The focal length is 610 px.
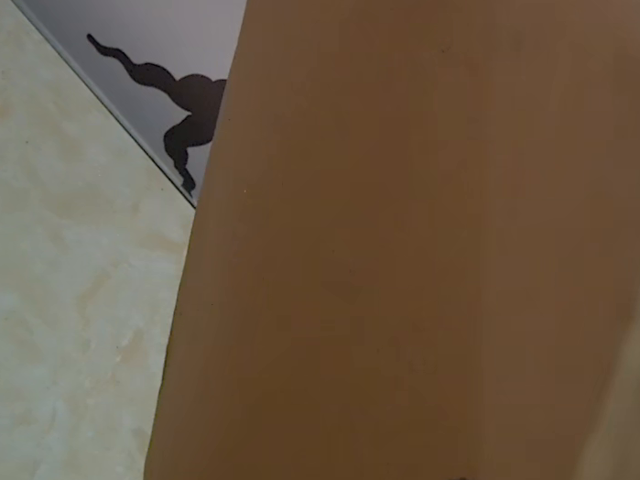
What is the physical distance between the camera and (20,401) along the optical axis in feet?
1.555

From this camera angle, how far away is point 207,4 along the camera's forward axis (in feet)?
2.153

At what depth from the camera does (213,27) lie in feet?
2.190

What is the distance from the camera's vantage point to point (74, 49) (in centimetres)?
71.1

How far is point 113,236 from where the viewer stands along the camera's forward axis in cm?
59.5

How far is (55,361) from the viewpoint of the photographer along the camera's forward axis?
505 mm
